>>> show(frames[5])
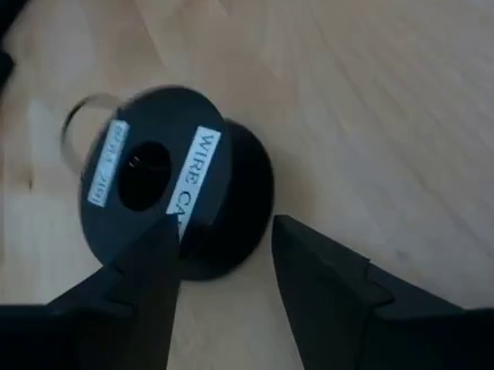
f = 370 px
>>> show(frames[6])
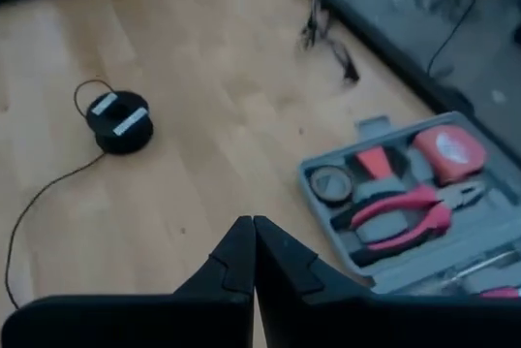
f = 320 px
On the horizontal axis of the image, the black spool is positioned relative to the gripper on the left.
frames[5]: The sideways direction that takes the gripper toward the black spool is left.
